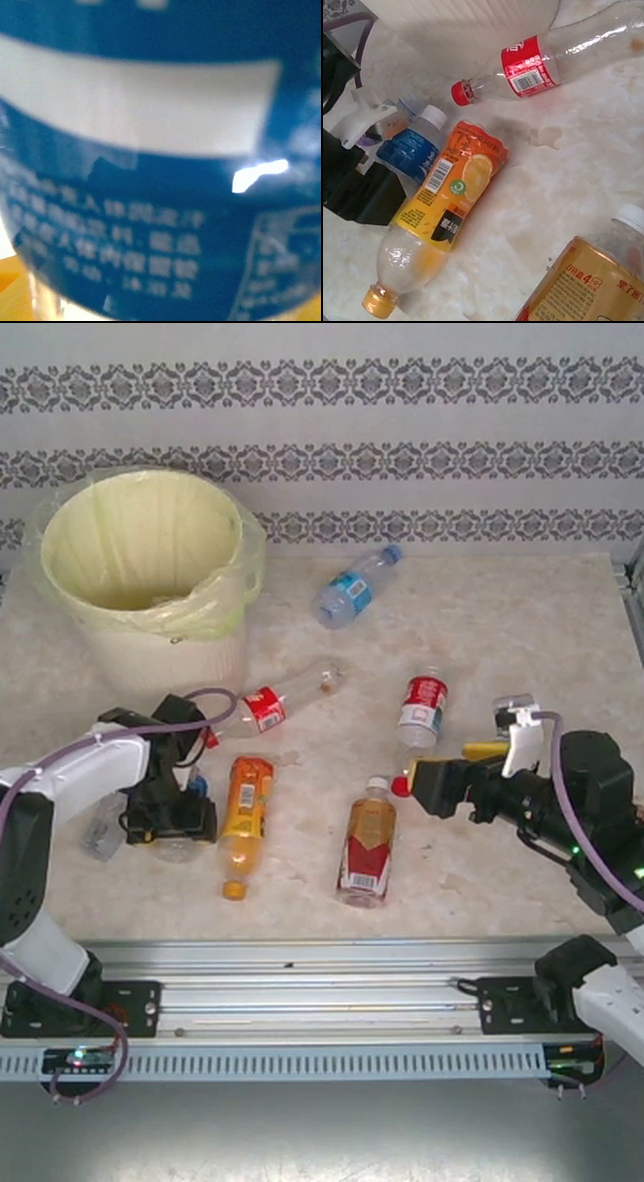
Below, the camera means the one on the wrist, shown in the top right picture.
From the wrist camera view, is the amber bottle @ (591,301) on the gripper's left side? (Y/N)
N

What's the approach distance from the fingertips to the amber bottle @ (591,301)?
4.1 inches

